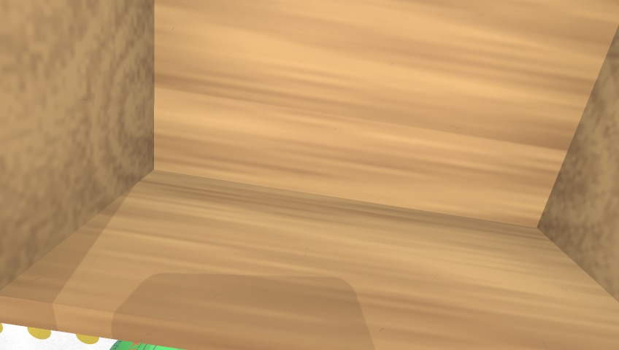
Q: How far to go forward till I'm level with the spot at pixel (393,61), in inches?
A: About 0.5 inches
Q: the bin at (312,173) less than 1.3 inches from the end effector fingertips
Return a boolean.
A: False
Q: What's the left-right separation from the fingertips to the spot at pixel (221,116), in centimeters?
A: Left by 3.6 centimeters
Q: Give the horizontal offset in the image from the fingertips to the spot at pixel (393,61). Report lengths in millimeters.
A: Right by 20 millimeters
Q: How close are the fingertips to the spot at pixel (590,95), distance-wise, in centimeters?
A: About 10.9 centimeters
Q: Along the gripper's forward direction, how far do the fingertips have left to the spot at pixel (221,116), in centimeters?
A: About 1.3 centimeters
